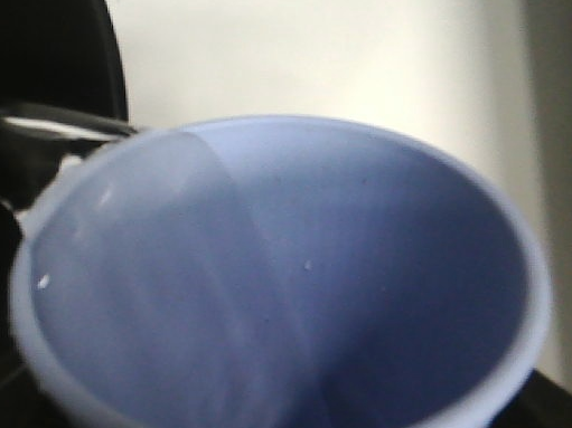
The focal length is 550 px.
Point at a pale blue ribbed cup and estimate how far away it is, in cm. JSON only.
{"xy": [261, 302], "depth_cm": 14.6}
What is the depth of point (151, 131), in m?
0.12
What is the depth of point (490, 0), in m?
0.33
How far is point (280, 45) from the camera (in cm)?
37.3
